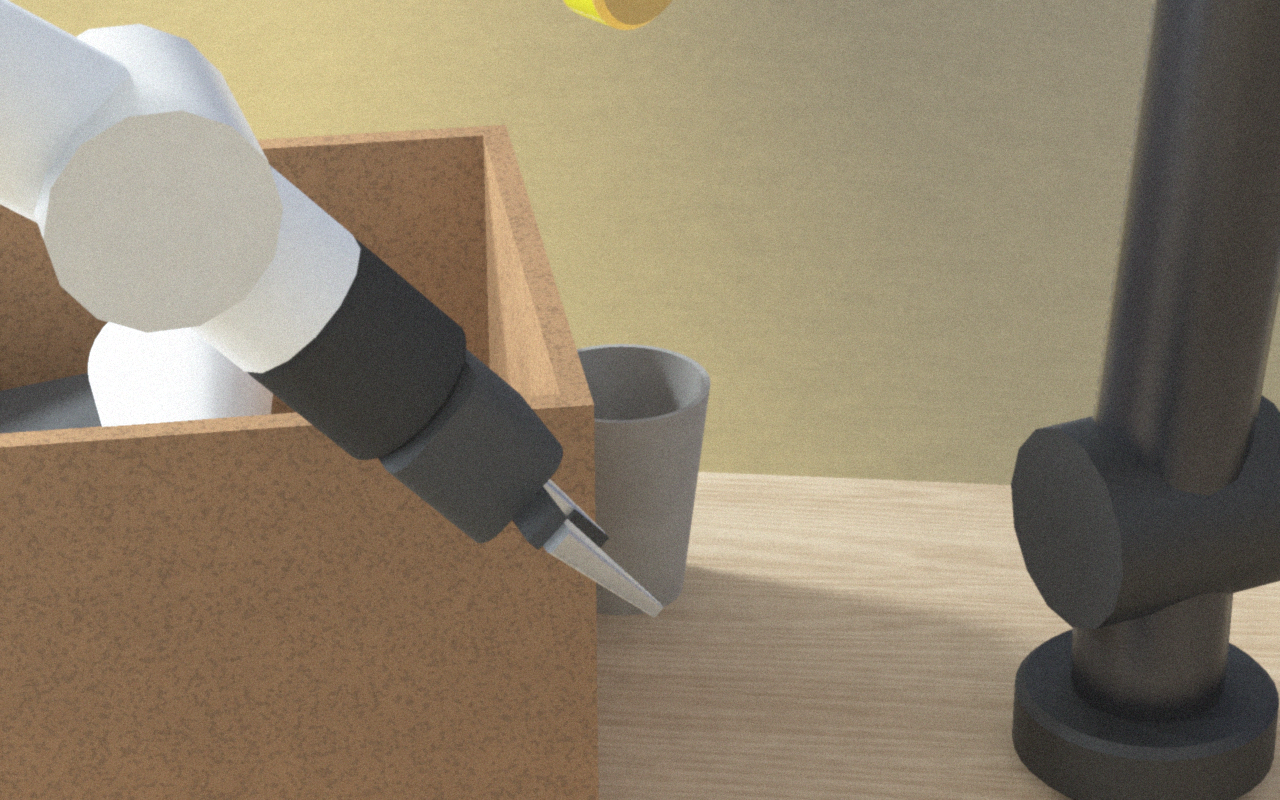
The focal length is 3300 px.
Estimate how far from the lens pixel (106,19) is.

4.30m.

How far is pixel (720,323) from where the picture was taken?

3.46m.

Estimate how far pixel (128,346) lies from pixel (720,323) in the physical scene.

2.11m.

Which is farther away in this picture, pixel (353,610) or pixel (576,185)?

Pixel (576,185).

